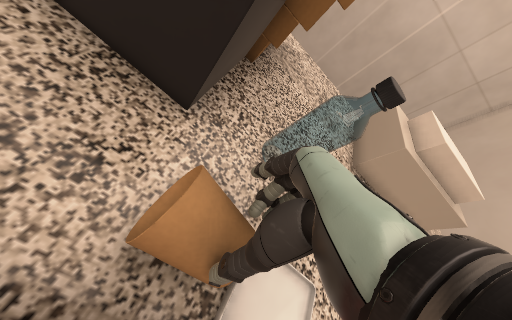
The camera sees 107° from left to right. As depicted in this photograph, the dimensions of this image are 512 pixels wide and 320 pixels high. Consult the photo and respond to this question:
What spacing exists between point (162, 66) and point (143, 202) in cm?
16.1

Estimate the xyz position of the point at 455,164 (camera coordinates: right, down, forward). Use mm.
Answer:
(493, 11, 468)

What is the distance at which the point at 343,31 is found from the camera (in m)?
1.46

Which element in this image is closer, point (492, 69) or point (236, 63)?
point (236, 63)

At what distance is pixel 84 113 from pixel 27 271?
142 mm

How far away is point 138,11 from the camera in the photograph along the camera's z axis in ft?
0.63

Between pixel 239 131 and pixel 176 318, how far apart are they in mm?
248

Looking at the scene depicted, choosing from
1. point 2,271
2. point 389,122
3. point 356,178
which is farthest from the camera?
point 389,122

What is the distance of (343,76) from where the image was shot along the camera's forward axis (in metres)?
1.68

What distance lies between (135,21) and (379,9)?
172.3 cm

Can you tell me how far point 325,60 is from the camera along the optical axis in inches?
64.48

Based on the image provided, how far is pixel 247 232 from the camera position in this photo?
183 millimetres

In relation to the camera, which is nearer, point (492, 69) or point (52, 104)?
point (52, 104)

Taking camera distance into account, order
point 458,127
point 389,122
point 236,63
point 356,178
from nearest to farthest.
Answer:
point 356,178
point 236,63
point 389,122
point 458,127

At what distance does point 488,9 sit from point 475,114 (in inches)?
30.25

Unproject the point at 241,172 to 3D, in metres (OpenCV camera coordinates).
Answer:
(-0.022, 0.019, 0.291)

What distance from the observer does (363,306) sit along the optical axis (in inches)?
2.35

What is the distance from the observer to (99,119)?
0.20 meters

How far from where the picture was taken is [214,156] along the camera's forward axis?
10.71 inches

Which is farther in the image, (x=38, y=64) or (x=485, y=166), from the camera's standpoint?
(x=485, y=166)

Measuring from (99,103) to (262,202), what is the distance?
20.8 cm

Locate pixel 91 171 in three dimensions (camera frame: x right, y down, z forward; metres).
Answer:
(-0.159, 0.011, 0.183)

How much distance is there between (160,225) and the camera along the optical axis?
134 millimetres
